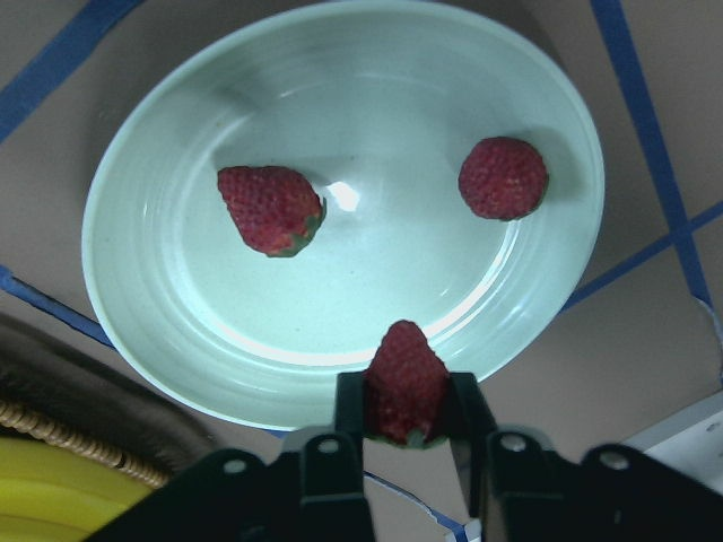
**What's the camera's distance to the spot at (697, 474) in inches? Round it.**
Roughly 17 in from the viewpoint.

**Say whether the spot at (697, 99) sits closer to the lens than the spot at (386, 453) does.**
Yes.

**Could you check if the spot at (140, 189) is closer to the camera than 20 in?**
Yes.

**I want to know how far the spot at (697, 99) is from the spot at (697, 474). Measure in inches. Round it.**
Close to 14 in.

